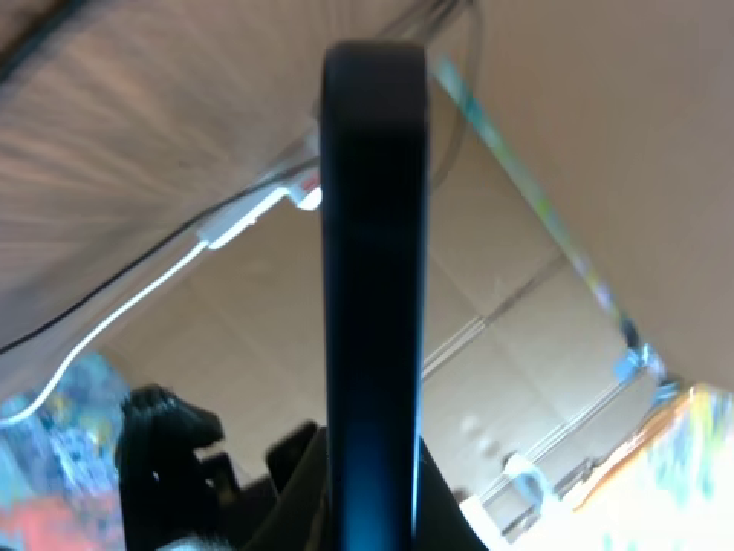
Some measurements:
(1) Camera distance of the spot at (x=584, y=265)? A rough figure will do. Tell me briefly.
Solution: Along the camera's viewing axis, the spot at (x=584, y=265) is 1008 mm out.
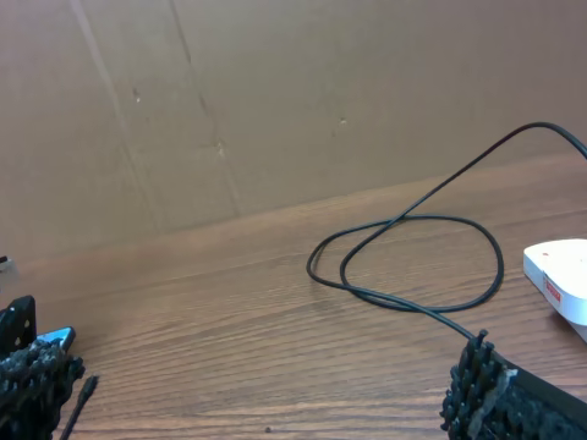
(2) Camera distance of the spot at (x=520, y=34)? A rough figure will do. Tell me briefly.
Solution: Along the camera's viewing axis, the spot at (x=520, y=34) is 522 mm out.
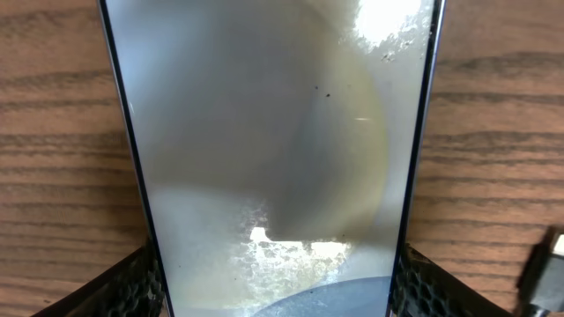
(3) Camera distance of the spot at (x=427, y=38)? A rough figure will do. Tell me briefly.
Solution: Along the camera's viewing axis, the spot at (x=427, y=38) is 67 mm out.
